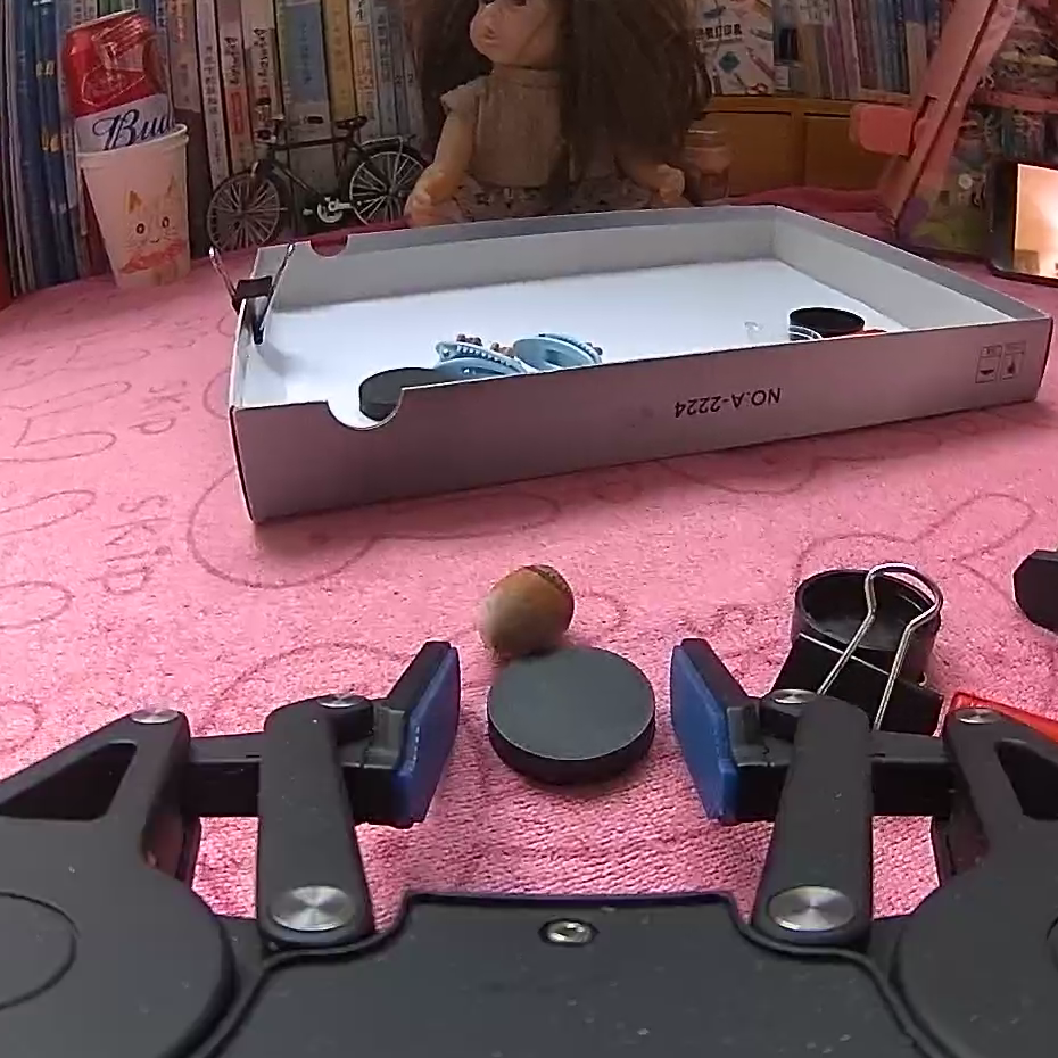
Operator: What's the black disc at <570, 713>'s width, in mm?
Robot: 32 mm.
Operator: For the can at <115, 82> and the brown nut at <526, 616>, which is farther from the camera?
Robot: The can.
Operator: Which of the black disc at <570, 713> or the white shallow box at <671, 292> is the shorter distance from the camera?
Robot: The black disc.
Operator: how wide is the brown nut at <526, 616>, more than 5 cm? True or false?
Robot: False.
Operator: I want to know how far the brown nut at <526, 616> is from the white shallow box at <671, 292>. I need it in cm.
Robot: 29.0 cm.
